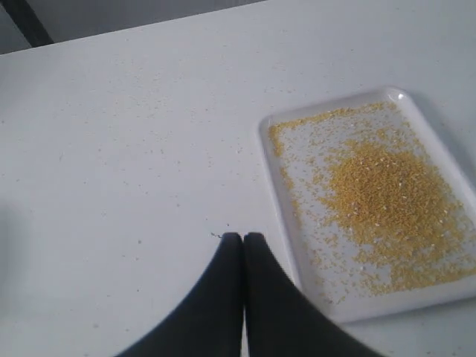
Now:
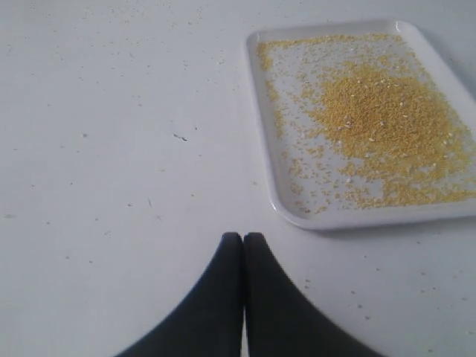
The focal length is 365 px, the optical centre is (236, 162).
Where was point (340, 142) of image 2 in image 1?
[351, 229]
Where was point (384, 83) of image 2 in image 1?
[383, 162]
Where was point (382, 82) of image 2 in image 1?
[382, 160]
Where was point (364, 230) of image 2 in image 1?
[378, 317]
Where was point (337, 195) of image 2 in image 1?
[353, 284]
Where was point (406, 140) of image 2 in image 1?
[407, 222]
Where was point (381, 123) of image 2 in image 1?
[384, 207]
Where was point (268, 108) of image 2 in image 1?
[285, 198]
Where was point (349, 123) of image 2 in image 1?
[356, 209]
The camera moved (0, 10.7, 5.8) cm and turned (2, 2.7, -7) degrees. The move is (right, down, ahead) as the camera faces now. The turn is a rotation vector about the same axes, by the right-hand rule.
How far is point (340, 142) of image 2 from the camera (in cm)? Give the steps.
Match in image 1: (351, 229)
Lens distortion: small
Without the rotation = (351, 229) rotated by (-2, -2.7, 7) degrees = (324, 254)
Disparity in y = 254 - 142 = 112 px
Pixels from centre = 254 - 162 = 92 px
Depth = (focal length * move down - pixels from centre * move ahead) / disparity = (365 * 10.7 - 92 * 5.8) / 112 = (3905.5 - 533.6) / 112 = 3371.9 / 112 = 30.1 cm
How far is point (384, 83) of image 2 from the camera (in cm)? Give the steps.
Match in image 1: (383, 162)
Lens distortion: small
Without the rotation = (383, 162) rotated by (-2, -2.7, 7) degrees = (362, 191)
Disparity in y = 191 - 83 = 108 px
Pixels from centre = 191 - 162 = 29 px
Depth = (focal length * move down - pixels from centre * move ahead) / disparity = (365 * 10.7 - 29 * 5.8) / 108 = (3905.5 - 168.2) / 108 = 3737.3 / 108 = 34.6 cm
